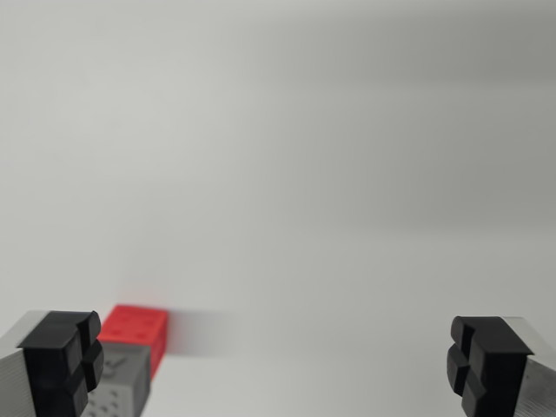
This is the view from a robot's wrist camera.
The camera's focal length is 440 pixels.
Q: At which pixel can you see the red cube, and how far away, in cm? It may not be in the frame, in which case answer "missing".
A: [135, 329], 43.0cm
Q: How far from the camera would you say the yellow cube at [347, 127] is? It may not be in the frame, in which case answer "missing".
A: missing
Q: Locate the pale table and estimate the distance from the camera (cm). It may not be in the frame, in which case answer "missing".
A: [331, 174], 40.9cm
